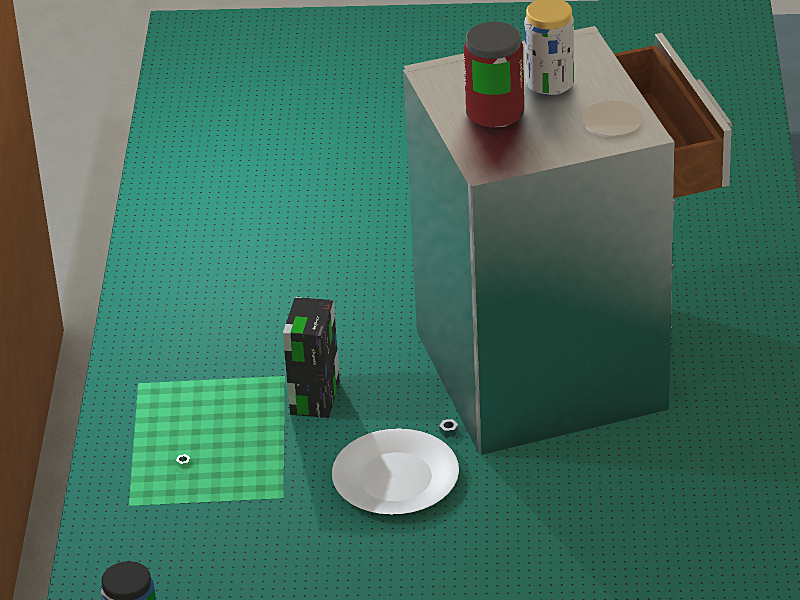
Give me the depth of the jar at pixel (549, 47). Answer: 4.10 metres
Report the depth value at the nut at pixel (448, 428). Answer: 4.34 metres
Need to know the nearer one: the coaster at pixel (612, 119) or the point at (396, 188). Answer: the coaster at pixel (612, 119)
Report the point-to-point distance between the coaster at pixel (612, 119) and the nut at pixel (448, 428). Answer: 0.58 metres
How far away from the viewer does the point at (662, 320) sit? Answer: 4.26 metres
what depth is the point at (374, 534) at Answer: 4.18 metres
Estimate the distance between the camera and the point at (506, 377). Answer: 4.23 metres
The point at (518, 407) — depth? Answer: 4.27 metres
